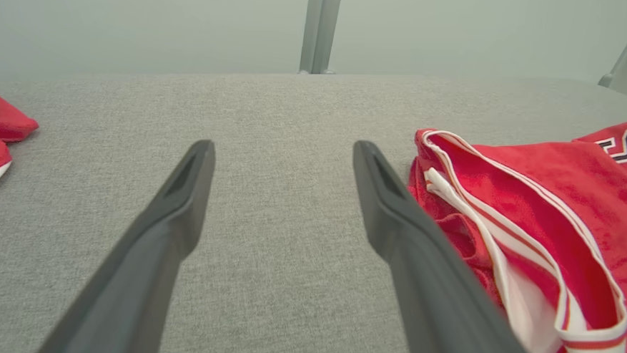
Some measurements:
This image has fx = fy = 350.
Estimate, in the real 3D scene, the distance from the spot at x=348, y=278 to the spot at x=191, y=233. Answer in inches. Roughly 6.0 inches.
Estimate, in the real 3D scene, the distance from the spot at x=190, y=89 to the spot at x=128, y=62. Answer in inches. Roughly 15.0 inches.
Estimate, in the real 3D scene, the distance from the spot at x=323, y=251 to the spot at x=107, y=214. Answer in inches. Roughly 5.6 inches.
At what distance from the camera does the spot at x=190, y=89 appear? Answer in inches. Roughly 14.6 inches.
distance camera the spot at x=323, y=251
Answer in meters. Roughly 0.231 meters.
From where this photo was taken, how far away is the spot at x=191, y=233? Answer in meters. Roughly 0.083 meters.
